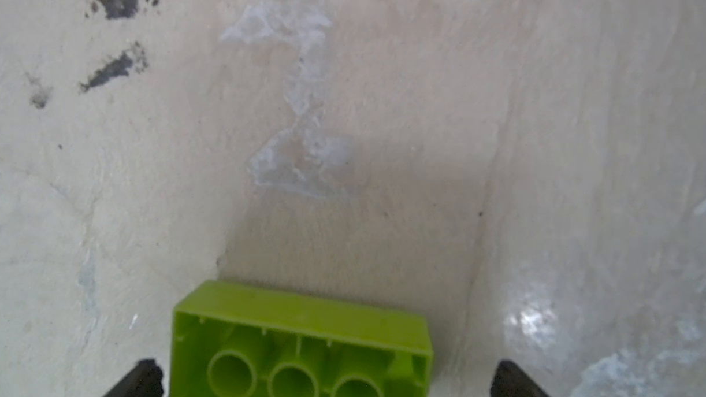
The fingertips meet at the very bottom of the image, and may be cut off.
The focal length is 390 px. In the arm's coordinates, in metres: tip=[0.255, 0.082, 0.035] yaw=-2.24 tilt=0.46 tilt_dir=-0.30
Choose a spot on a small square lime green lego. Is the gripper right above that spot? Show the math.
Small square lime green lego: pixel (300, 376)
Going straight down, the gripper lands at: (324, 389)
Error right in the picture ≈ -0.007 m
Error up in the picture ≈ -0.001 m
Picture right, in the arm's axes = (cos(yaw), sin(yaw)) = (cos(-2.24), sin(-2.24)) = (-0.620, -0.784)
Picture up, in the arm's axes = (-sin(yaw), cos(yaw)) = (0.784, -0.620)
Move = error right × picture right + error up × picture up = -0.007 × (-0.620, -0.784) + (-0.001) × (0.784, -0.620) = (0.004, 0.006) m
New position = tip + move = (0.255, 0.082) + (0.004, 0.006) = (0.259, 0.088) m
Length of the move = √(0.004² + 0.006²) = 0.007 m
Lined up (within 0.02 m)? 0.007 < 0.02, so yes
